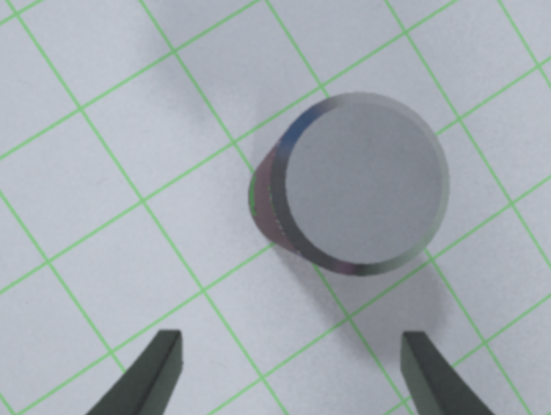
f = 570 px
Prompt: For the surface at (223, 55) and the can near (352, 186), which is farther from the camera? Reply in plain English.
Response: The surface at (223, 55) is farther.

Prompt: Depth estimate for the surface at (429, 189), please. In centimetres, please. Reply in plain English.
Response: 16.0 centimeters from the camera.

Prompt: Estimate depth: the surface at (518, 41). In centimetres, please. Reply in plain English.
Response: About 30.5 centimeters from the camera.

